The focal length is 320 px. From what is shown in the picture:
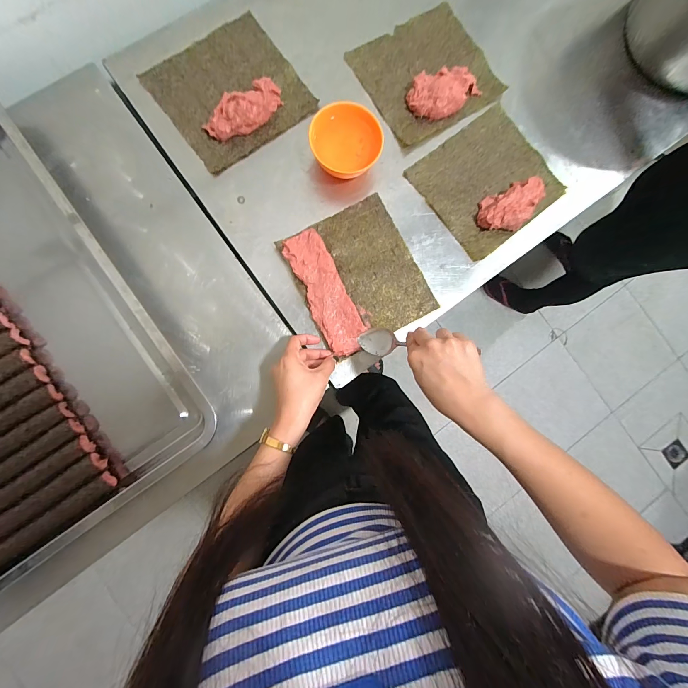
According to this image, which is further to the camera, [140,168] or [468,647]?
[140,168]

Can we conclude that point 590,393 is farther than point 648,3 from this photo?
Yes

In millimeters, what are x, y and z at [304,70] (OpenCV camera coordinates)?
(-61, -429, 500)

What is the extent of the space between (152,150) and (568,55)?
71.8cm

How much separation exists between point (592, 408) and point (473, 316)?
2.168 ft

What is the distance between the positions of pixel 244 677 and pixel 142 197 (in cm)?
55.6

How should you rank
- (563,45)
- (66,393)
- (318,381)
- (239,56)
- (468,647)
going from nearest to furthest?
(468,647) < (318,381) < (66,393) < (239,56) < (563,45)

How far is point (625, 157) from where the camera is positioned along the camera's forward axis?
1.811 feet

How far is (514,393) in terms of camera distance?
138.1 centimetres

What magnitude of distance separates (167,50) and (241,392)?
532mm

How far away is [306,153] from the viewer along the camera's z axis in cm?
49.0

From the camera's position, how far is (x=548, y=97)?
21.82 inches

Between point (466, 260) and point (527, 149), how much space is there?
21.6 cm

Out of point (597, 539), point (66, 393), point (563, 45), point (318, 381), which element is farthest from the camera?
point (563, 45)

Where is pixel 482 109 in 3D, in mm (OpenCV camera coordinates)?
(227, -383, 521)

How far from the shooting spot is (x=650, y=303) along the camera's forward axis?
4.714 feet

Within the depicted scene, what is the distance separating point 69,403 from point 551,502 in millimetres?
596

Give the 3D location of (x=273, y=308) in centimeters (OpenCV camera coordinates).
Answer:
(-10.5, -5.2, 47.7)

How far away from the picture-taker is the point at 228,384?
1.523 feet

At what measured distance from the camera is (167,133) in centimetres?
47.3

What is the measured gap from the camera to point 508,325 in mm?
1353

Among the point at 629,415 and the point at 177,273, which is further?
the point at 629,415

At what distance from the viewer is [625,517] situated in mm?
277
